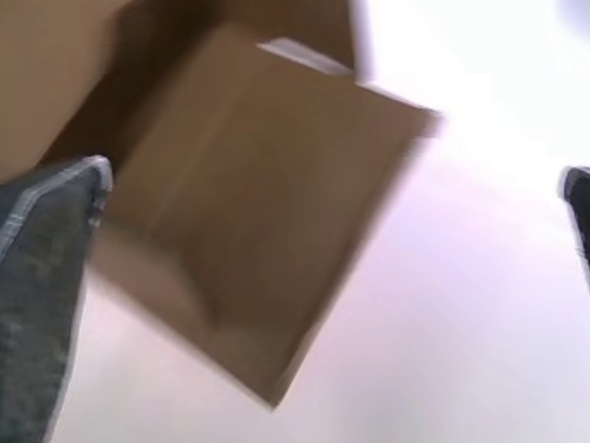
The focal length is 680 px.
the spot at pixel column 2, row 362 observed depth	6.8 cm.
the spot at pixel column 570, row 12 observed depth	34.4 cm.
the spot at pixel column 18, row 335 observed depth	7.1 cm.
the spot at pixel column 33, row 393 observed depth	7.6 cm.
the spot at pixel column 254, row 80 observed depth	22.5 cm.
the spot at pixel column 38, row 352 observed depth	7.7 cm.
